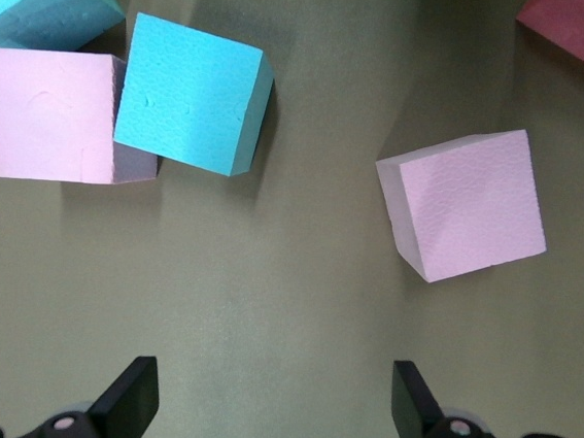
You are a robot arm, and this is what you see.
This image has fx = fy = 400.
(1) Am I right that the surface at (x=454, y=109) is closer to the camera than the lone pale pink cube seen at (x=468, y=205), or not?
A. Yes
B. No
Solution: B
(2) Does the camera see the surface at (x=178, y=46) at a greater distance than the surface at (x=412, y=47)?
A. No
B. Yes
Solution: A
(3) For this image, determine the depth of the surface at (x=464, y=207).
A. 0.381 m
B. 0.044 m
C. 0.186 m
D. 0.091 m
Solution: C
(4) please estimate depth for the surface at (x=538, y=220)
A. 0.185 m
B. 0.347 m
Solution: A
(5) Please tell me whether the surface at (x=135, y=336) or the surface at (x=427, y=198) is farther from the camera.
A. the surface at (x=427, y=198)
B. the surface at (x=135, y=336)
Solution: B
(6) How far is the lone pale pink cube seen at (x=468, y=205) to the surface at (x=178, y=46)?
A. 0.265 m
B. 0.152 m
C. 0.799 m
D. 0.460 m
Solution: B
